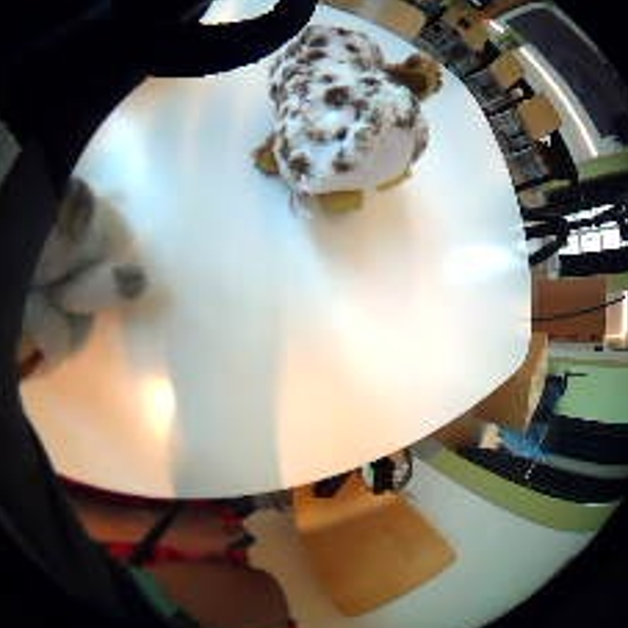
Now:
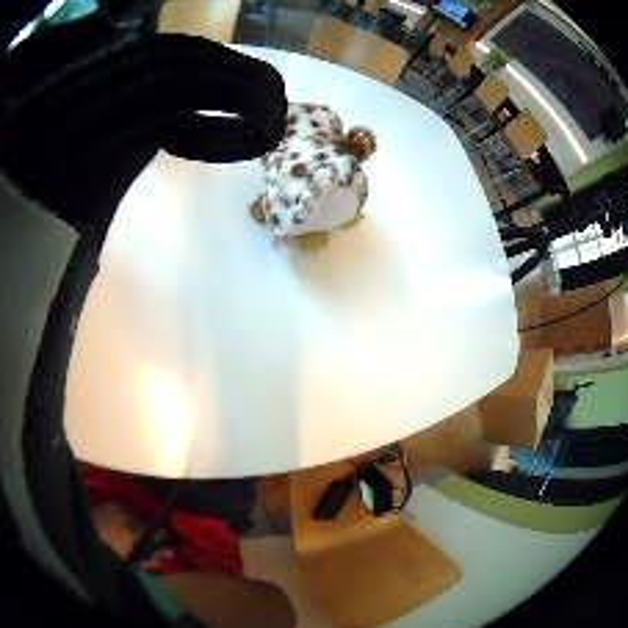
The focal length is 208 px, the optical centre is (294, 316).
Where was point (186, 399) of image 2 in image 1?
[177, 411]
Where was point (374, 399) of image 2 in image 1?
[400, 397]
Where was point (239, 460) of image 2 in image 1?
[247, 474]
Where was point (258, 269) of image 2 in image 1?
[265, 236]
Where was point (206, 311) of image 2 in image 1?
[194, 295]
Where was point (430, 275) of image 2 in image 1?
[460, 253]
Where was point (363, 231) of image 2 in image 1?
[393, 194]
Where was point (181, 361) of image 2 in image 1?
[165, 363]
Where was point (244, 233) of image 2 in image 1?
[246, 187]
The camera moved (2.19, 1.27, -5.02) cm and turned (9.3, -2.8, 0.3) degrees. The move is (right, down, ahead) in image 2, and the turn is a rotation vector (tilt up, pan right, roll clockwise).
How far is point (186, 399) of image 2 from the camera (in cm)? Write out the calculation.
Match in image 1: (177, 411)
Lens distortion: too large to triangulate
Depth by eye ≈ 17.1 cm
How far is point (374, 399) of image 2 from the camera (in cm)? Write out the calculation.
Match in image 1: (400, 397)
Lens distortion: too large to triangulate
Depth by eye ≈ 20.5 cm
